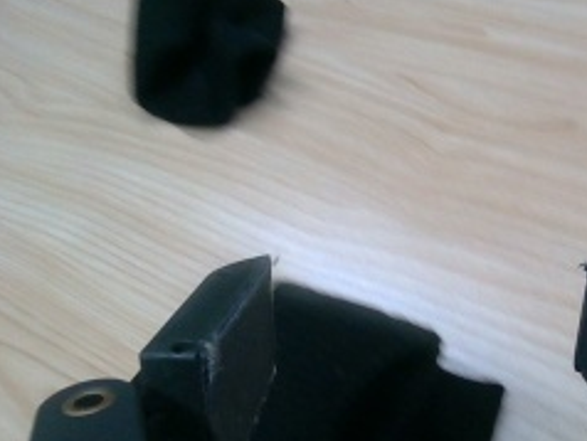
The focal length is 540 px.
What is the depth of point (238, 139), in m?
0.275
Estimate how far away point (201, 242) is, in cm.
23.5
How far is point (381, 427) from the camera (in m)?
0.173
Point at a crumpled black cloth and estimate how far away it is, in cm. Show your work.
Location: (208, 50)
Edges: (134, 52), (277, 52)
Size in pixels = 277 − 134 = 143 px
True size ≈ 7.7 cm
Distance = focal length × true size ÷ size in pixels = 540 × 7.7 ÷ 143 = 29.1 cm
